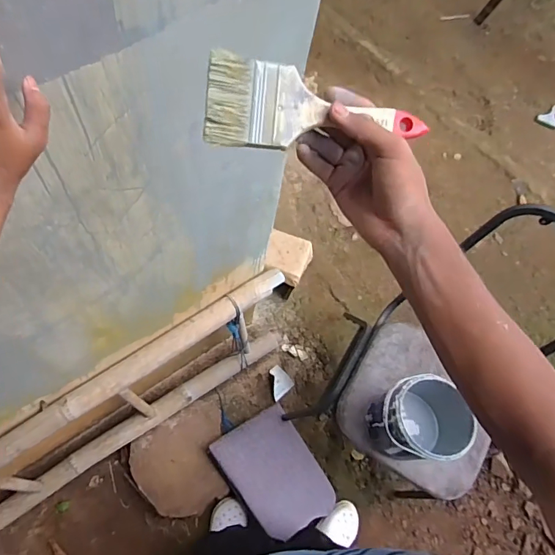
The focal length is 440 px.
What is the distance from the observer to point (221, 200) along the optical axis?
0.860 meters

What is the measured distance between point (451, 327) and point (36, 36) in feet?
1.515

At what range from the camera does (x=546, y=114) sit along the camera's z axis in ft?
7.826

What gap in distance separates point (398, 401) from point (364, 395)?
0.488 ft

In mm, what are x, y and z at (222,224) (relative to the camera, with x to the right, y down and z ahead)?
(-124, -111, 929)

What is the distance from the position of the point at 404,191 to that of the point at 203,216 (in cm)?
53.9

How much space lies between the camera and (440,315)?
0.418m

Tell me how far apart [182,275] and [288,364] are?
83.2cm

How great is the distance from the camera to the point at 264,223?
1058 millimetres

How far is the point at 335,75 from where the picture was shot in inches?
91.34

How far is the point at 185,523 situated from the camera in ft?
4.552

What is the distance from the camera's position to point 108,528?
1.349 m

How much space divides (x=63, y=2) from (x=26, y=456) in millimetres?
1417

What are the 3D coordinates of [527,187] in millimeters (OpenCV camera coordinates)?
(1054, -386, 2086)

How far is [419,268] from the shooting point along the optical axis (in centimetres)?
40.9

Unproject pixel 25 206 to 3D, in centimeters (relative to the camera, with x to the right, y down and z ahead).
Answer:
(-32.4, -9.1, 52.6)

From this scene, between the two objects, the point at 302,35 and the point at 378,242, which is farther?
the point at 302,35

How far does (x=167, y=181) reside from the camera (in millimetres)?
685

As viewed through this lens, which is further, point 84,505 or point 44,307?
point 84,505

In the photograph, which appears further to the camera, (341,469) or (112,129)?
(341,469)

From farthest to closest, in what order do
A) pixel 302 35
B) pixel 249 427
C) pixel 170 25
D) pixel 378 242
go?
pixel 249 427 → pixel 302 35 → pixel 170 25 → pixel 378 242

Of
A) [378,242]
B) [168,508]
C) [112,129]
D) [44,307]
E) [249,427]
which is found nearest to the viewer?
[378,242]

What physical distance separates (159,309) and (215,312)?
0.205 meters
